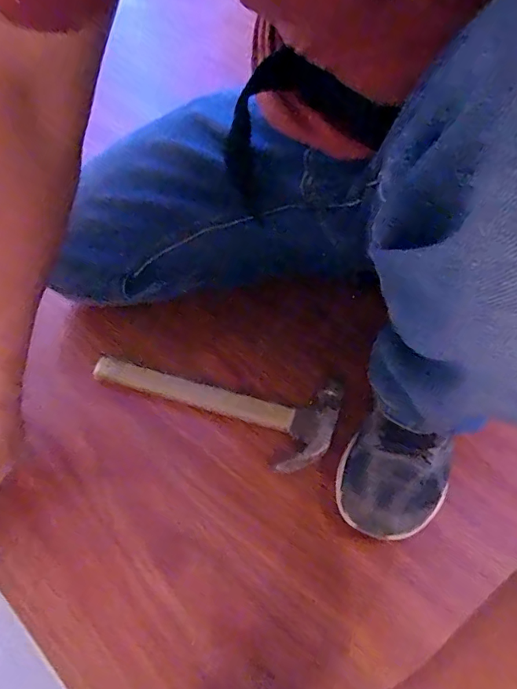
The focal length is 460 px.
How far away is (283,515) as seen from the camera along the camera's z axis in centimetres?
46.6

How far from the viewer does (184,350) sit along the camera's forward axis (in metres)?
0.57

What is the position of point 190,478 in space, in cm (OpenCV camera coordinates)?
(-7.4, 14.6, 48.7)

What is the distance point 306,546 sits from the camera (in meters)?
0.44

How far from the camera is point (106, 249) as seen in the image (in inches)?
20.45

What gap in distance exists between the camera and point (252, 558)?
0.44 metres

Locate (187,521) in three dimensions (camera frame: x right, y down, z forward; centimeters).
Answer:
(-7.4, 18.5, 46.4)

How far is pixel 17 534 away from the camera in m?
0.43

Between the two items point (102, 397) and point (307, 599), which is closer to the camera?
point (307, 599)

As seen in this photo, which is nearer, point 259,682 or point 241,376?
point 259,682

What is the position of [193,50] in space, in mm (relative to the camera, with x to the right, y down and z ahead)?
(-67, -299, 505)

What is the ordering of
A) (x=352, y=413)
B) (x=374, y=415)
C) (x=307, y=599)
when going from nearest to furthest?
(x=307, y=599) < (x=374, y=415) < (x=352, y=413)

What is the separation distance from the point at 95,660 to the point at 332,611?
0.707ft

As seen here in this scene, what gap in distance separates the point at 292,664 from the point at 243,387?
0.30m

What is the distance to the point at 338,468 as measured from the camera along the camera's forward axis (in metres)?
0.49

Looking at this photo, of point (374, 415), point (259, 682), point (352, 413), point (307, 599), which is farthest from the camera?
point (352, 413)

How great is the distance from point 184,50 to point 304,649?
593mm

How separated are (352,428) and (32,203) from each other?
1.247ft

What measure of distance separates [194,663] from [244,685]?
0.161 feet

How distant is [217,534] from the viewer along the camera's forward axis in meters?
0.46

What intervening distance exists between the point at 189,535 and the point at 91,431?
6.19 inches

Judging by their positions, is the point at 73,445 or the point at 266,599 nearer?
the point at 266,599

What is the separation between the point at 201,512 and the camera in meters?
0.47
